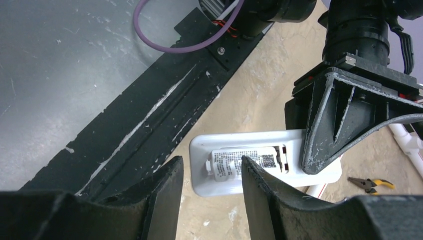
lateral gap to the printed white label located at column 234, row 164: 17mm right
